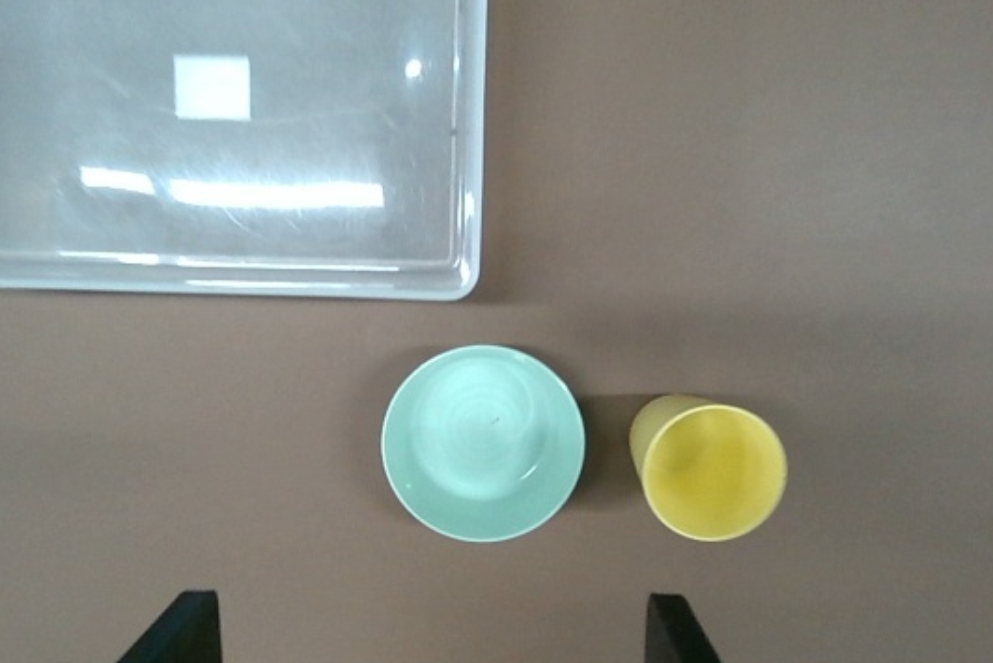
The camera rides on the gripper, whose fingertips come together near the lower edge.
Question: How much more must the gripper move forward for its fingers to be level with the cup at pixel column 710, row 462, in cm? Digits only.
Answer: 27.6

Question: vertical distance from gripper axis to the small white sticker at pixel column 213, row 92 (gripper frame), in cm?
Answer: up by 20.0

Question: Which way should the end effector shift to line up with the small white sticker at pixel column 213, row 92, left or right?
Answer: left

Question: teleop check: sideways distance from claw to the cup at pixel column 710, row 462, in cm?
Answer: right by 15.2

